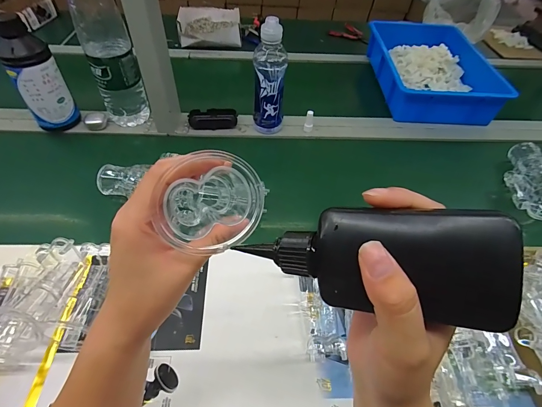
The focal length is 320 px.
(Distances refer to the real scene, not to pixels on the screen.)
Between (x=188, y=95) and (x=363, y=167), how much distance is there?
631 mm

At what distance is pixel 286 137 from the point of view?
743 millimetres

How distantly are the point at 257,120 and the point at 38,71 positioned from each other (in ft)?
1.425

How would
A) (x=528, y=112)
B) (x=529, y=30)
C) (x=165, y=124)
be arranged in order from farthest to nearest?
(x=528, y=112) > (x=529, y=30) > (x=165, y=124)

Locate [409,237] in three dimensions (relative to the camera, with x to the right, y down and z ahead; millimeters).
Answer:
(66, 16, 150)

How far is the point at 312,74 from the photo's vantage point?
1.006 m

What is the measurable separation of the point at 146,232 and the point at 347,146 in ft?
2.117

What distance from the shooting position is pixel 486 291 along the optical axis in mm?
141

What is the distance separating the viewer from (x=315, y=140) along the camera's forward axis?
0.754 m

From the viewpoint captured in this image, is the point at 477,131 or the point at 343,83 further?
the point at 343,83

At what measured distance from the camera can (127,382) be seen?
9.59 inches

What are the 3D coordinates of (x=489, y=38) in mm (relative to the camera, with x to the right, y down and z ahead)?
(805, -608, 1161)

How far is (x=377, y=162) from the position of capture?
0.782m

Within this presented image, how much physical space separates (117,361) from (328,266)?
0.579 ft

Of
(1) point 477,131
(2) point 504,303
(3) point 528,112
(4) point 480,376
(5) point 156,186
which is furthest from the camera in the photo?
(3) point 528,112

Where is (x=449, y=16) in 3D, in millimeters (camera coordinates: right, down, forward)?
(625, -654, 1102)

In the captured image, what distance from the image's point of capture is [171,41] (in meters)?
1.006

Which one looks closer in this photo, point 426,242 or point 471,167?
point 426,242

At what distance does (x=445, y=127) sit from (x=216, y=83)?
0.710 m

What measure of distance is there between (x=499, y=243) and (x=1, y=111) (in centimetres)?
96.7

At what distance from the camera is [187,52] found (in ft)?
3.224

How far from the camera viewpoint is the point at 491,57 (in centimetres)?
112.0

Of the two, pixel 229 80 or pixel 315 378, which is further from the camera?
pixel 229 80
